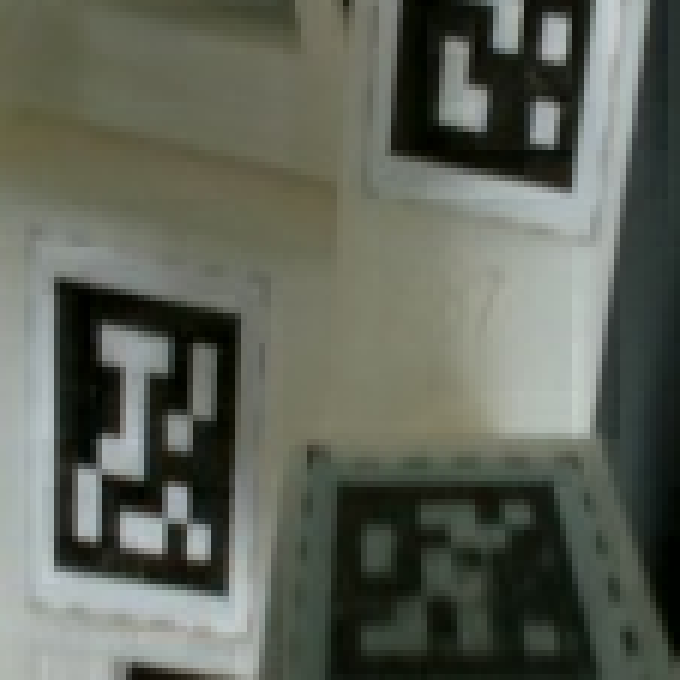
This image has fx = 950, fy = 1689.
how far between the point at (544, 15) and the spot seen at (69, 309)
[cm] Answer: 5.6
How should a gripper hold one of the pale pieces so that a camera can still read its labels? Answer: By bare areas, leaving the labels uncovered
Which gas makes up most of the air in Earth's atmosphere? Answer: Nitrogen
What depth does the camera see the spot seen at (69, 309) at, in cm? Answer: 11.1
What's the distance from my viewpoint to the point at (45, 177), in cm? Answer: 10.9
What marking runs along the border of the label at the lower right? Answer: A dark dashed line
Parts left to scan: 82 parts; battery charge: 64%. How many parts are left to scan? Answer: 82 parts
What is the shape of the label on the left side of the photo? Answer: It is a four-sided, roughly rectangular label.
